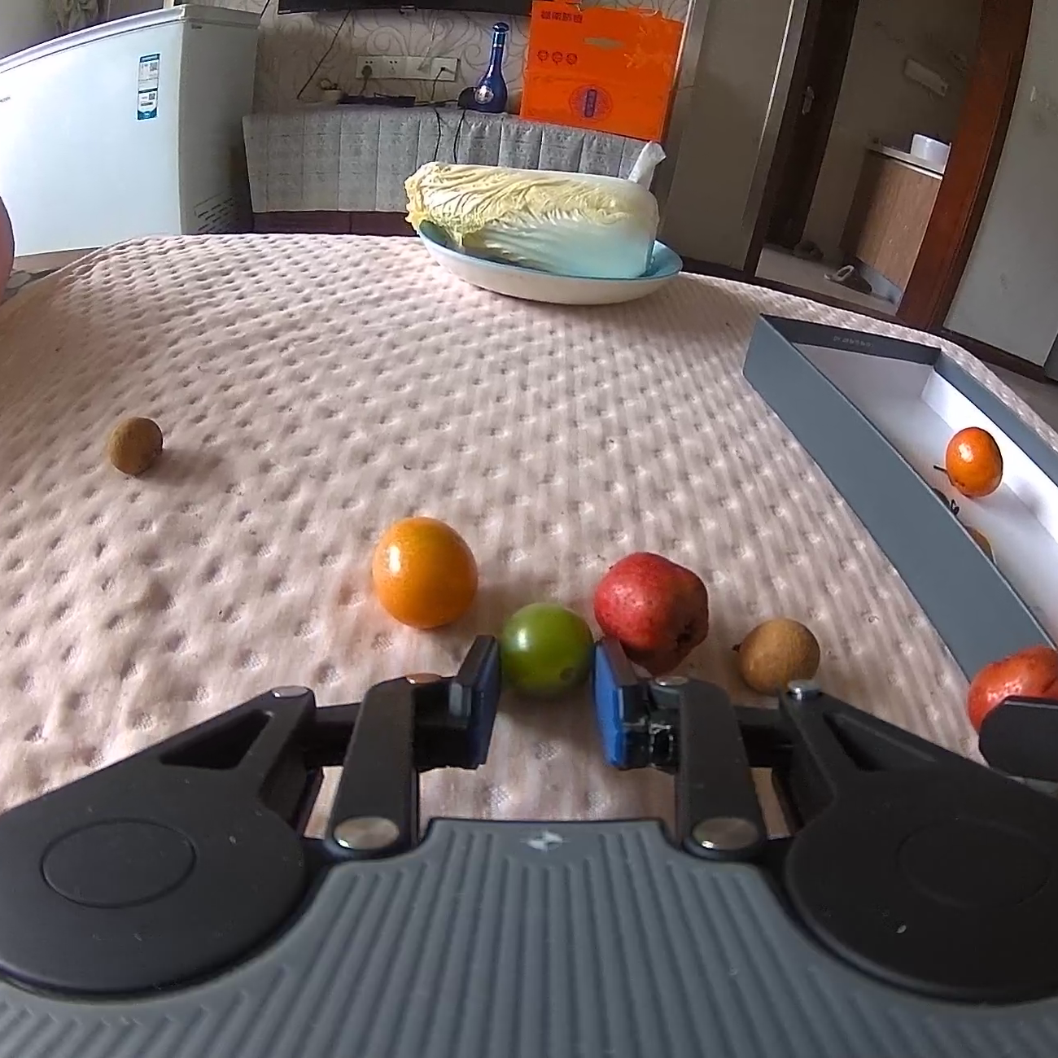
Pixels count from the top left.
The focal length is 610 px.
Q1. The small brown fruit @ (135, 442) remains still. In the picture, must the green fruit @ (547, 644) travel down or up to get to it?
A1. Up

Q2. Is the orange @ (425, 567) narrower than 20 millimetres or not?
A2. Nope

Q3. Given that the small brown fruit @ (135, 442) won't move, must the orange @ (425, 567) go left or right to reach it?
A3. Left

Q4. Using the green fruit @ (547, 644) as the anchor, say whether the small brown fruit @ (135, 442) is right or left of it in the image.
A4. Left

